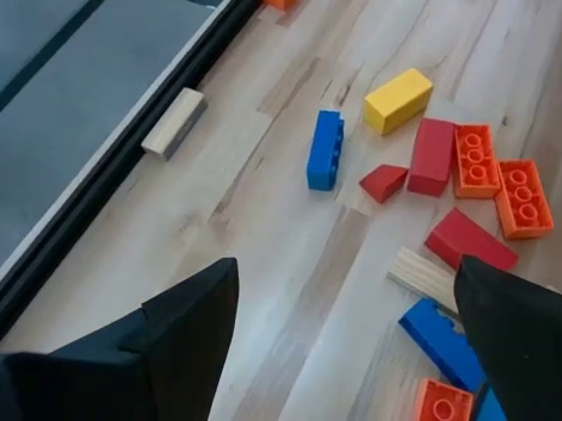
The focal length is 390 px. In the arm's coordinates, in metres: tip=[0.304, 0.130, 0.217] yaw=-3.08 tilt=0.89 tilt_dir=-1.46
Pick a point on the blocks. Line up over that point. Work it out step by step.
Blocks: pixel (449, 159)
Going straight down, the gripper lands at: (344, 377)
Error right in the image ≈ 0.096 m
Error up in the image ≈ 0.163 m
Image right, in the arm's axes = (cos(yaw), sin(yaw)) = (cos(-3.08), sin(-3.08)) = (-0.998, -0.062)
Image up, in the arm's axes = (-sin(yaw), cos(yaw)) = (0.062, -0.998)
Move = error right * image right + error up * image up = 0.096 * (-0.998, -0.062) + 0.163 * (0.062, -0.998) = (-0.086, -0.169) m
New position = tip + move = (0.304, 0.130) + (-0.086, -0.169) = (0.218, -0.039) m
Length of the move = sqrt((-0.086)^2 + (-0.169)^2) = 0.190 m
Already lined up (within 0.02 m)? 0.190 >= 0.02, so no
